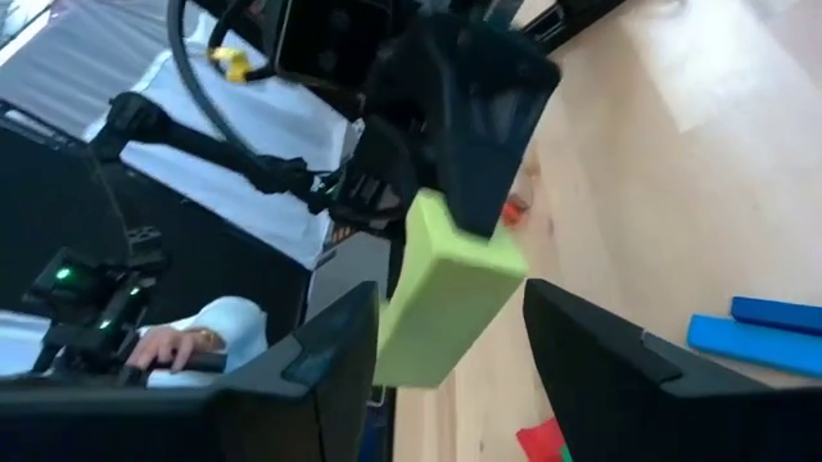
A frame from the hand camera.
Of the light green block at (464, 273) and the short blue block at (768, 347), the one with less distance to the fingertips is the light green block.
